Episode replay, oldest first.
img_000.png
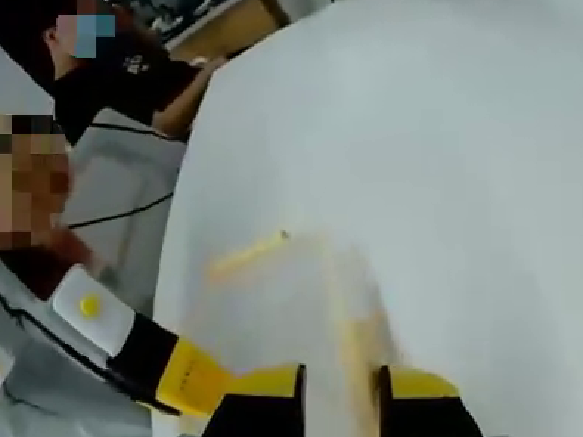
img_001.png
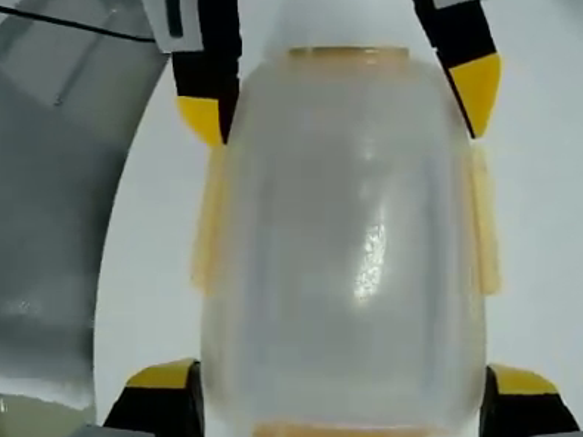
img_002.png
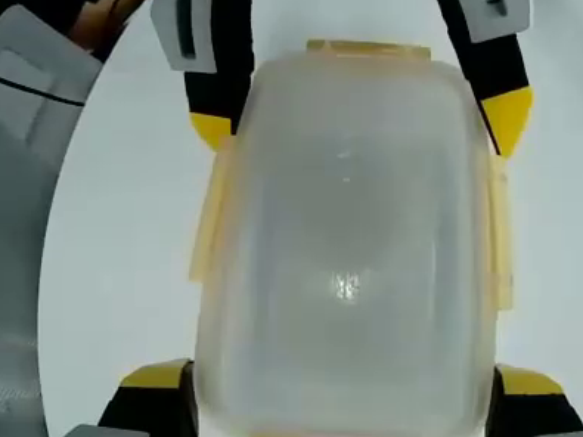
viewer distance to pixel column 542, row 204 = 16.0 cm
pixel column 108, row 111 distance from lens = 26.0 cm
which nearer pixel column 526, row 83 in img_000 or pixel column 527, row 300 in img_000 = Pixel column 527, row 300 in img_000
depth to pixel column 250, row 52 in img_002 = 11.6 cm
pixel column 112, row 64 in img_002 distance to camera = 29.2 cm
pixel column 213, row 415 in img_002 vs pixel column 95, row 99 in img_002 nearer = Pixel column 213, row 415 in img_002
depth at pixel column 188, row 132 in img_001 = 23.7 cm
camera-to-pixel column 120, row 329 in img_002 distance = 18.5 cm
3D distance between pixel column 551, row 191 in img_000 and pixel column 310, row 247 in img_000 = 19.1 cm
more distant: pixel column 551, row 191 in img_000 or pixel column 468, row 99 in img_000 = Pixel column 468, row 99 in img_000
